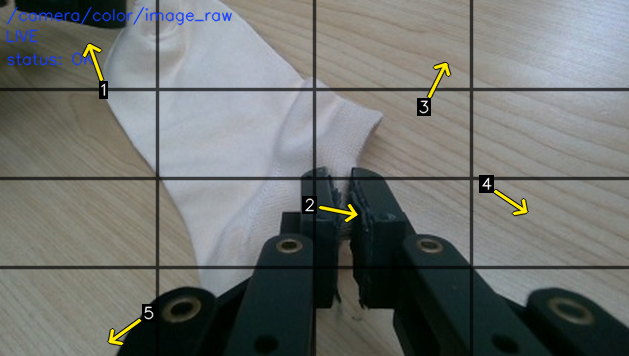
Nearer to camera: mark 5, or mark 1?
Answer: Looks like mark 5.
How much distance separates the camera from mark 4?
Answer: Depth: 0.120 meters.
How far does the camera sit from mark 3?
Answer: Close to 0.157 meters.
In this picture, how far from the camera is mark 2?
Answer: Its depth is about 0.086 meters.
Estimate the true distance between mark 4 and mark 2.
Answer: It comes to 0.076 meters.
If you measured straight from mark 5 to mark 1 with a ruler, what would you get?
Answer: Just about 0.174 meters.
